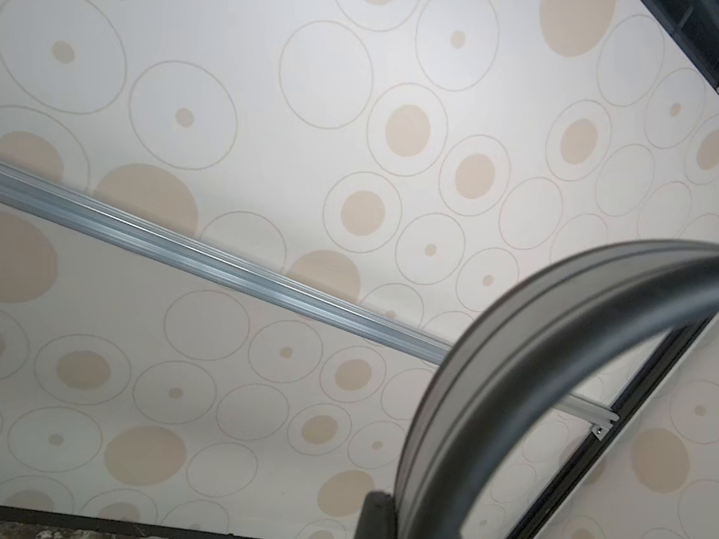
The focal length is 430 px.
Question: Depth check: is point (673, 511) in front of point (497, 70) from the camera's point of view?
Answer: No.

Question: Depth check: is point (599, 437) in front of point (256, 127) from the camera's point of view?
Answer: No.

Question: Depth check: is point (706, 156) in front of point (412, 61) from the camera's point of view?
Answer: No.

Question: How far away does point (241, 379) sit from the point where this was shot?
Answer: 64.1 cm.

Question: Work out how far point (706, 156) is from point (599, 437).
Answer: 52.0 cm.

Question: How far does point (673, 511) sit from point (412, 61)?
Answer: 80.1 cm.

